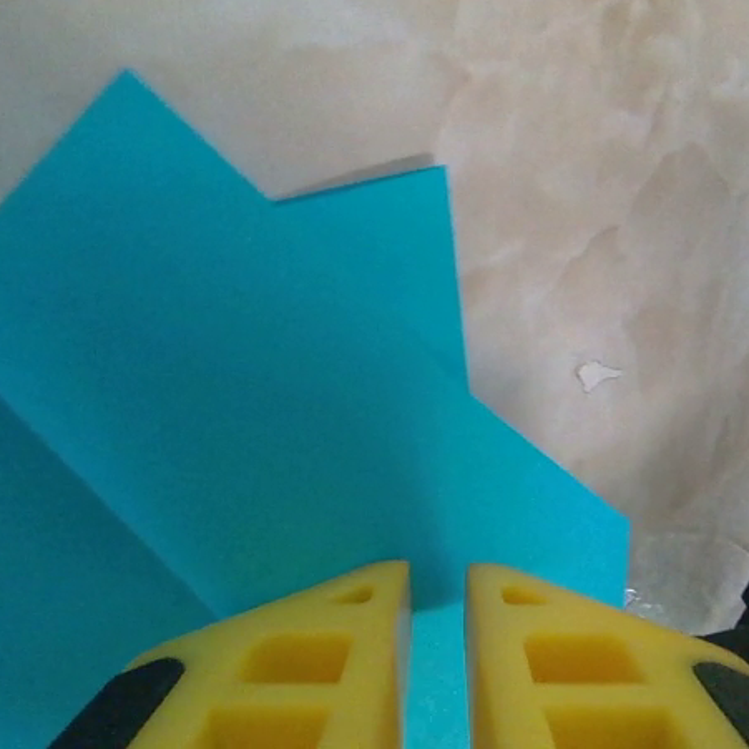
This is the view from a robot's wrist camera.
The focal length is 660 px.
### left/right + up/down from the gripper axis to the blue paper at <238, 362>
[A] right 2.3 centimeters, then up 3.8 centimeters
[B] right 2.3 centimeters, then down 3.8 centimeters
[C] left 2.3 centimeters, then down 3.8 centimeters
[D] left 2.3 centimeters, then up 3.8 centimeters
[D]

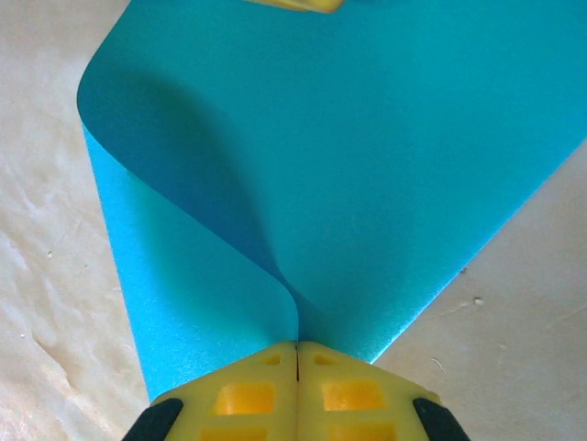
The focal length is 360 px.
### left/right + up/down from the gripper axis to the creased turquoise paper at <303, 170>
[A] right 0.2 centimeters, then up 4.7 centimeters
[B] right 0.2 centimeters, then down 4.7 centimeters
[A]

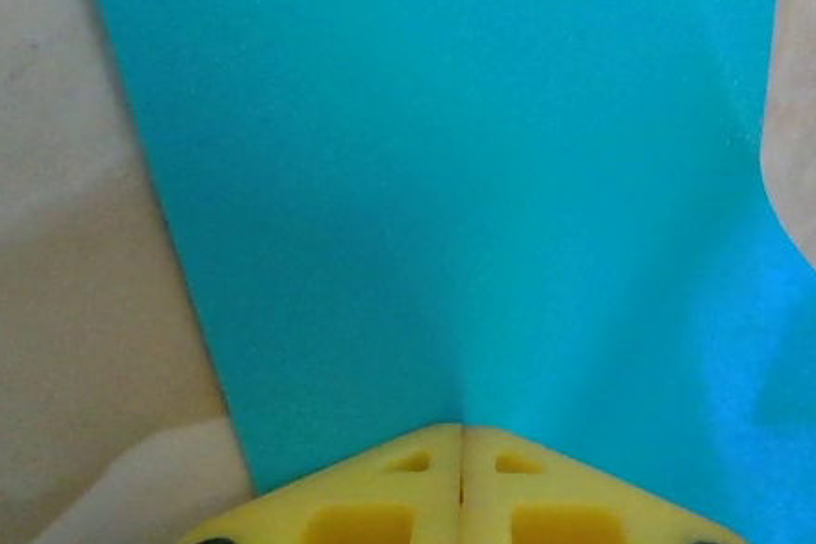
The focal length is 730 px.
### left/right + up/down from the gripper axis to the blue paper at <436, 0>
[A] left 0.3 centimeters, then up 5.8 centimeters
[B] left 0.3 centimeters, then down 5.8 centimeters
[A]

